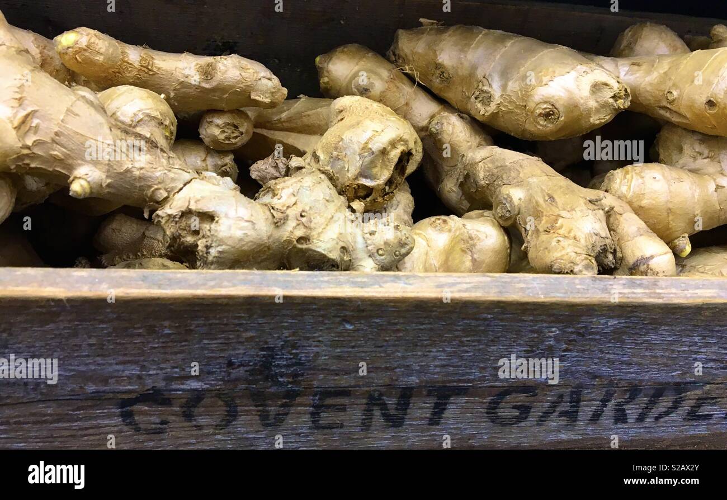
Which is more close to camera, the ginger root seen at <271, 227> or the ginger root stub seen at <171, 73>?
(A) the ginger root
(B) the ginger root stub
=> (A) the ginger root
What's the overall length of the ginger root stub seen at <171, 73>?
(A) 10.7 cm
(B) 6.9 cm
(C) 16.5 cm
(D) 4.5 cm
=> (A) 10.7 cm
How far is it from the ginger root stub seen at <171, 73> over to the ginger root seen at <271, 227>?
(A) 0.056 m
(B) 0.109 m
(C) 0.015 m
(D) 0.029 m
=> (B) 0.109 m
